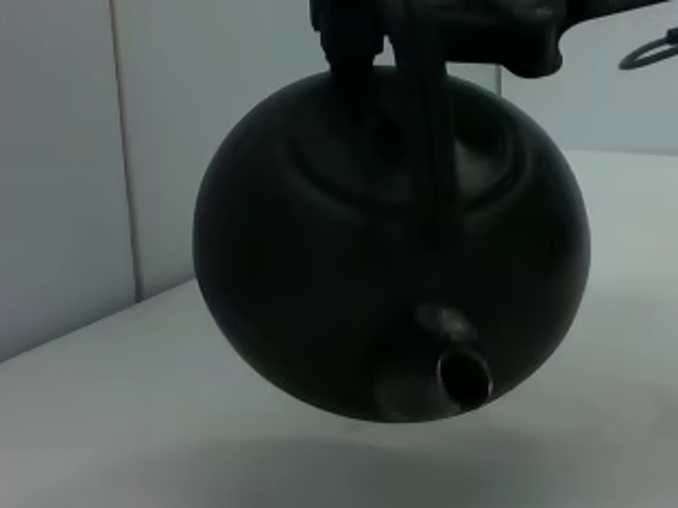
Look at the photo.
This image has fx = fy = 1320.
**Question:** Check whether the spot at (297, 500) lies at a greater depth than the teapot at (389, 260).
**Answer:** Yes.

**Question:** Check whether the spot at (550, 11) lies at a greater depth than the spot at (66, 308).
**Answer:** No.

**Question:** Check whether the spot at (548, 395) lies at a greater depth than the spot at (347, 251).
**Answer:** Yes.

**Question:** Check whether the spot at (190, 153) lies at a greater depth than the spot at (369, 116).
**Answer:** Yes.

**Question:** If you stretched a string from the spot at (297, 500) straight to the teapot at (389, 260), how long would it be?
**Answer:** 13.4 centimeters.

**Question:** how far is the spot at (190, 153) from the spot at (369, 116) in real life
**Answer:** 34.2 centimeters.

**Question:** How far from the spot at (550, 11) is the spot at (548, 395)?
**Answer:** 18.5 centimeters.

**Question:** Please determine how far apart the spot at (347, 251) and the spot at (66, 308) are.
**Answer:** 31.7 centimeters.

